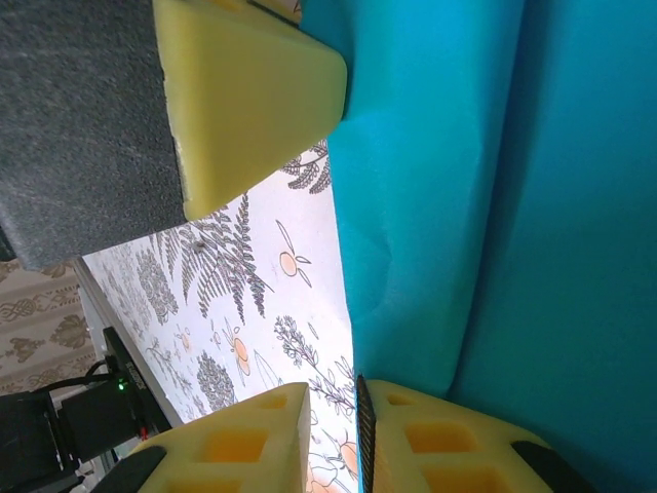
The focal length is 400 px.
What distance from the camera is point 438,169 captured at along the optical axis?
6.8cm

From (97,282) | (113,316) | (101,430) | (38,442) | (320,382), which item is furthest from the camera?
(97,282)

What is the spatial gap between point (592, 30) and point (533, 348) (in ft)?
0.150

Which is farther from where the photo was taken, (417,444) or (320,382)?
(320,382)

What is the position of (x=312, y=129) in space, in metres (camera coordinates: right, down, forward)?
(-0.004, -0.023, 0.080)

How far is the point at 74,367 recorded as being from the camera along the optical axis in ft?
2.256

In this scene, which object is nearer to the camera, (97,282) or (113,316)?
(113,316)

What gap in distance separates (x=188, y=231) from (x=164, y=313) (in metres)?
0.099

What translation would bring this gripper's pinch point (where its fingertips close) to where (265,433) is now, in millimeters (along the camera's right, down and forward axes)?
(-13, -4, -25)

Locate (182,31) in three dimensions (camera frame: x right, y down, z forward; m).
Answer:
(-0.020, -0.028, 0.052)

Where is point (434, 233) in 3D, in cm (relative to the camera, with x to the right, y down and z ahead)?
(1.8, -0.2, 7.1)

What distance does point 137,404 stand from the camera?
0.385m

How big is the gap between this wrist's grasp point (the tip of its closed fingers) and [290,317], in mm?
42

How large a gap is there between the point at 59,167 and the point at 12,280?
66.9 cm

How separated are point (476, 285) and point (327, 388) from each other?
0.072 meters

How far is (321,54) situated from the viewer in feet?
0.236

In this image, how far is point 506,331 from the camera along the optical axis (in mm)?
67

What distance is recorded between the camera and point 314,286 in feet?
0.378

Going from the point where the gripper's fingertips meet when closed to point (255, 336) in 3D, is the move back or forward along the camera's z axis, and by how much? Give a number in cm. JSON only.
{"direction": "forward", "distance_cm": 6.3}

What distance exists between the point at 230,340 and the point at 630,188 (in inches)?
6.31

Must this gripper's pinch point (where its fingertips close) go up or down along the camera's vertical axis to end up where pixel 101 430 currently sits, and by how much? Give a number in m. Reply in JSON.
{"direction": "down", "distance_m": 0.134}

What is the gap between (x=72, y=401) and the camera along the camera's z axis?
0.368 metres

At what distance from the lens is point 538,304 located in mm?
62

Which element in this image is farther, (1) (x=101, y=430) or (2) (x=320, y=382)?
(1) (x=101, y=430)

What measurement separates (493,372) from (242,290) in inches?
4.12

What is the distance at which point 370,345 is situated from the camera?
0.091 meters

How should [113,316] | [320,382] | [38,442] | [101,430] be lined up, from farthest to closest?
[113,316] > [101,430] > [38,442] > [320,382]
